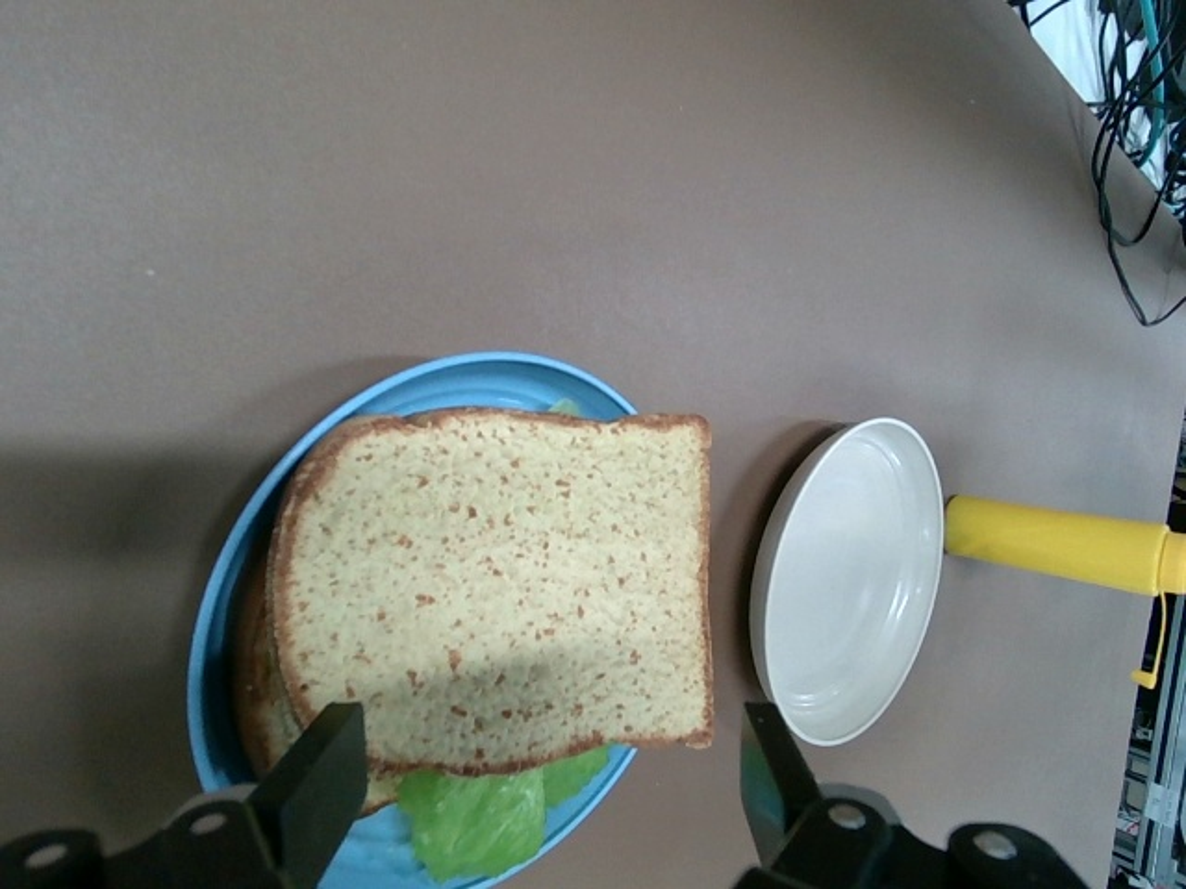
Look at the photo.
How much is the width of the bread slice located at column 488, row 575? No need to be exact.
~14 centimeters
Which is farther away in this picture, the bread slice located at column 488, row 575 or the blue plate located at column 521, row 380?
the blue plate
